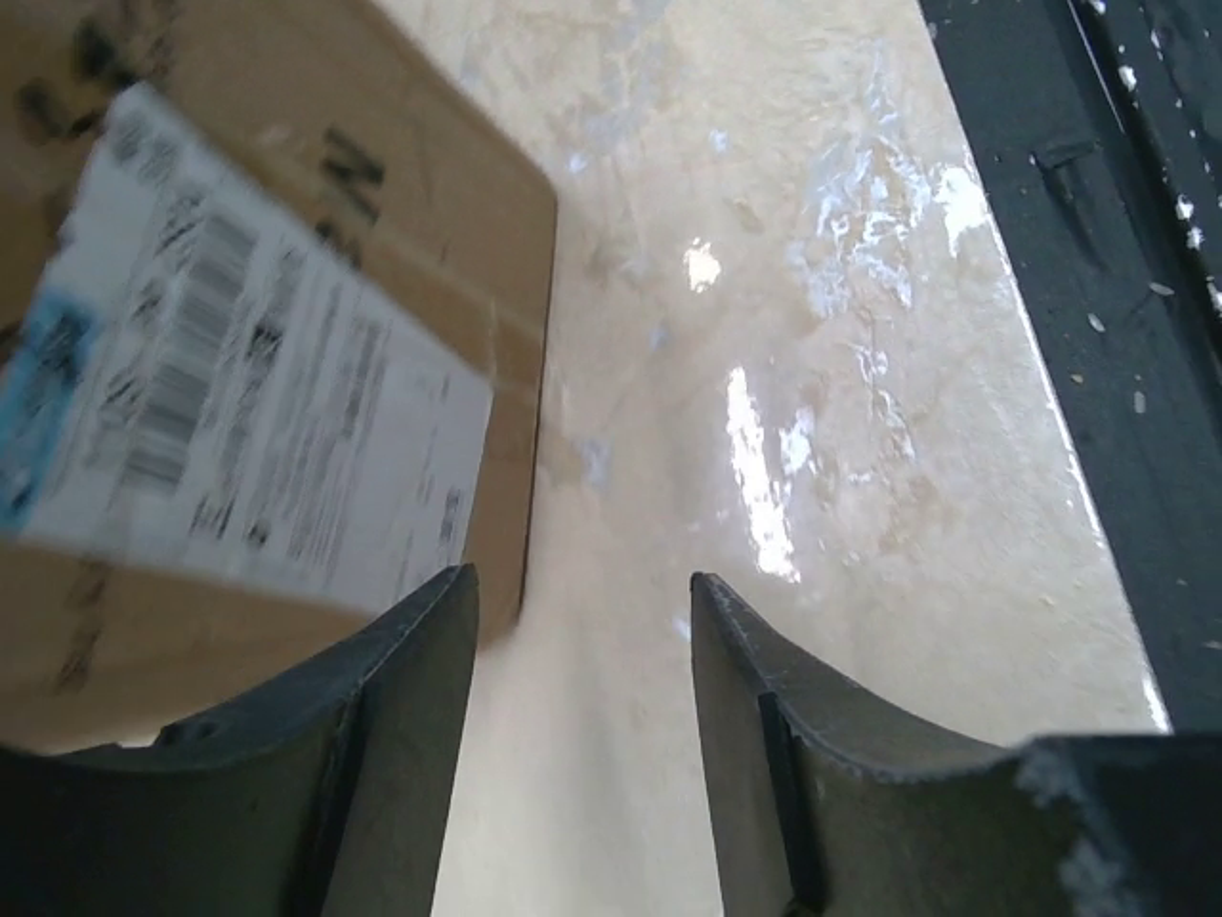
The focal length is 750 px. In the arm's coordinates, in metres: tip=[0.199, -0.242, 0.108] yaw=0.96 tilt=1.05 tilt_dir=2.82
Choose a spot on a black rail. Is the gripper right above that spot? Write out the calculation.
Black rail: at (1127, 230)
Where the gripper would land: (729, 580)
Gap right in the image ≈ 0.115 m
Gap up in the image ≈ 0.096 m
Image right, in the arm's axes = (cos(yaw), sin(yaw)) = (cos(0.96), sin(0.96)) = (0.574, 0.819)
Image up, in the arm's axes = (-sin(yaw), cos(yaw)) = (-0.819, 0.574)
Move = gap right · image right + gap up · image up = 0.115 · (0.574, 0.819) + 0.096 · (-0.819, 0.574) = (-0.013, 0.149) m
Goal = tip + move = (0.199, -0.242) + (-0.013, 0.149) = (0.186, -0.093) m
Length of the move = √((-0.013)² + 0.149²) = 0.150 m
Lined up (within 0.02 m)? 0.150 ≥ 0.02, so no
